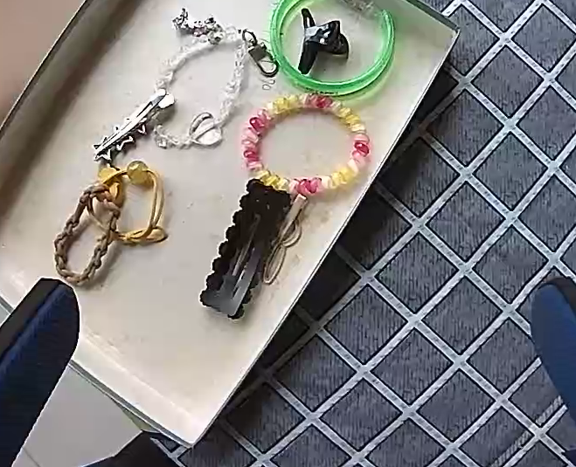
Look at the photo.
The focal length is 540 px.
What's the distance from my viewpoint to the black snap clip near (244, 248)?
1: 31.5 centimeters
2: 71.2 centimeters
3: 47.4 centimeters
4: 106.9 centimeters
1
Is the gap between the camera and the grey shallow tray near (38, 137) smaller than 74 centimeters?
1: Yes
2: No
1
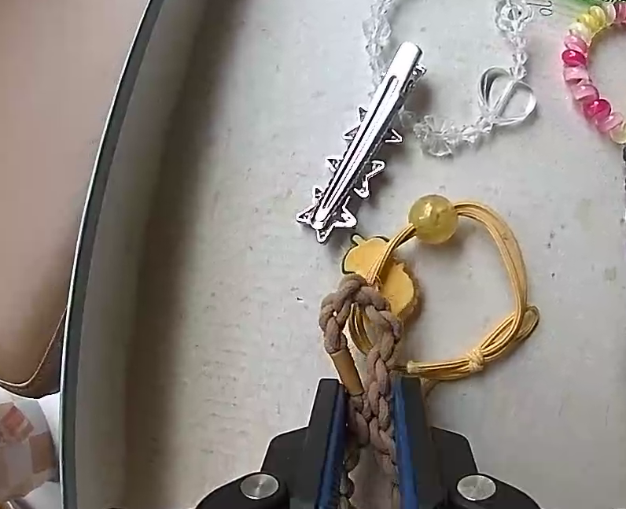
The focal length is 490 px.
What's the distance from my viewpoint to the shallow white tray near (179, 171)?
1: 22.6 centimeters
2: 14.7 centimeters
2
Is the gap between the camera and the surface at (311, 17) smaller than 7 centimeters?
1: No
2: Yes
1
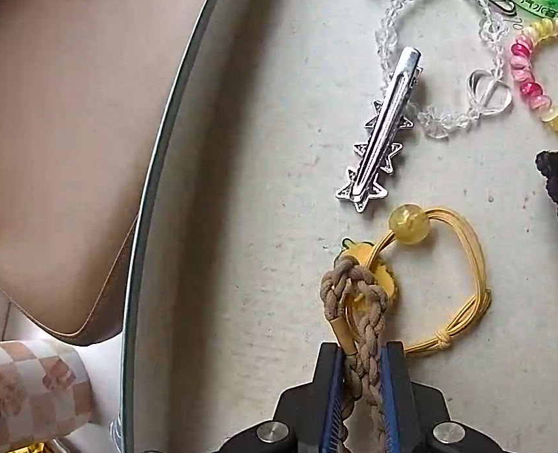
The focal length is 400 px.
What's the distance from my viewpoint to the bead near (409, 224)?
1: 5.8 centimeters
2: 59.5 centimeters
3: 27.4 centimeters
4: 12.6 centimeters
4
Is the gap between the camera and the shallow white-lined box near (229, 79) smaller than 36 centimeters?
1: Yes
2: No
1
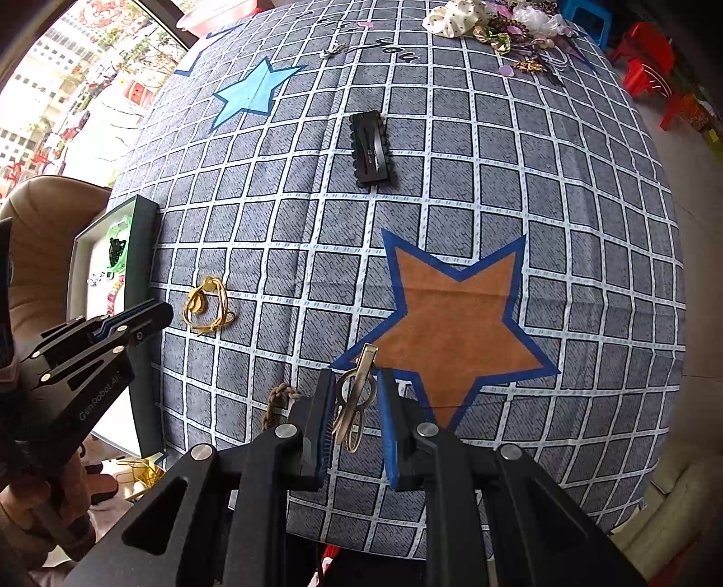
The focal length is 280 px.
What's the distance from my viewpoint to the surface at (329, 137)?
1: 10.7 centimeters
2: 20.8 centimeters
2
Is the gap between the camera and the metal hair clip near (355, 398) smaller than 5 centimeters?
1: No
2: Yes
1
